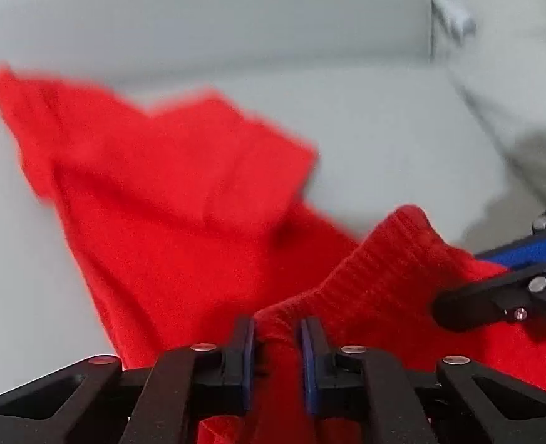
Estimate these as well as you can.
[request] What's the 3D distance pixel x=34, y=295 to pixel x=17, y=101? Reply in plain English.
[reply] ~16.1 cm
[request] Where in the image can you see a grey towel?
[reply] I don't see a grey towel.
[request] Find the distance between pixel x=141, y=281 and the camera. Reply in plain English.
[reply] Maybe 24.2 cm.
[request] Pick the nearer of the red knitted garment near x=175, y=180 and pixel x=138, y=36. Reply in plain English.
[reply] That's the red knitted garment near x=175, y=180.
